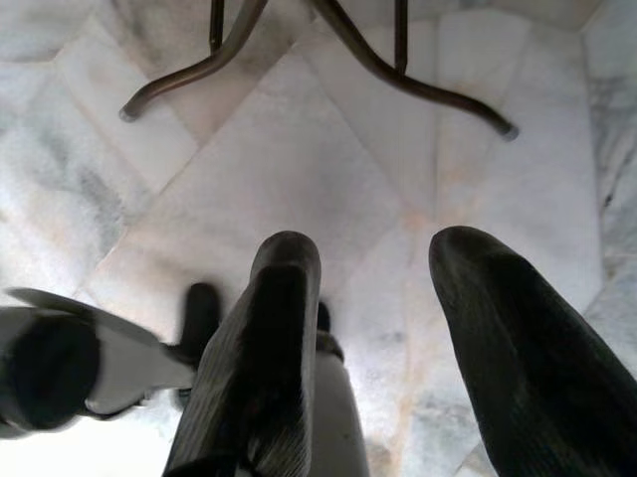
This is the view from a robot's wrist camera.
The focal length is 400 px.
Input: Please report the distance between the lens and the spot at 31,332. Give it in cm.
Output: 27.7 centimeters
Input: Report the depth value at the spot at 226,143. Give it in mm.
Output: 651 millimeters
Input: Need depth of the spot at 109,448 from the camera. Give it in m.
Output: 0.619 meters
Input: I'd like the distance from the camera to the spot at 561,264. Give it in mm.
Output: 619 millimeters
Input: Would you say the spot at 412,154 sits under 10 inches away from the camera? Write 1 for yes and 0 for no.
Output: 0
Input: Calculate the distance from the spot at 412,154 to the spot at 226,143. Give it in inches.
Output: 11.7 inches
